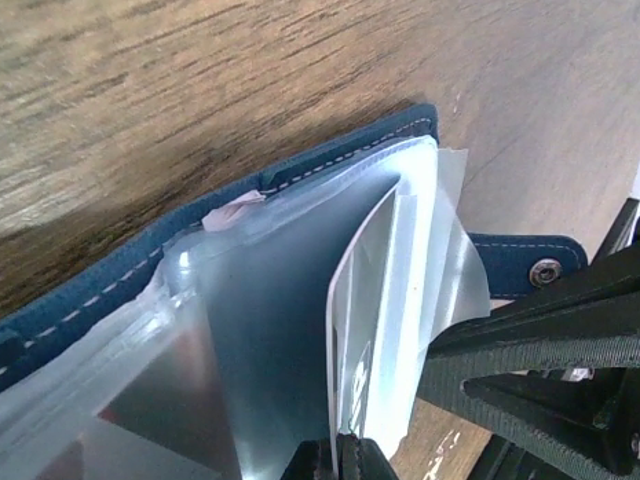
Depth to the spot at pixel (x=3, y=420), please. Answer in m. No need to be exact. 0.06m.
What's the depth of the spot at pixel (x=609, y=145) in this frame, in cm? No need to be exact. 33cm.
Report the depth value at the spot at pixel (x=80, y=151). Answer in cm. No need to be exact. 6cm.
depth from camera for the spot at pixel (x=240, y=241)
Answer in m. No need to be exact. 0.09m.
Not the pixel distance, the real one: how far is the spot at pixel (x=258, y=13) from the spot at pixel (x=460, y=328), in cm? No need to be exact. 10cm.
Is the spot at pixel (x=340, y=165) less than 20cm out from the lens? Yep.
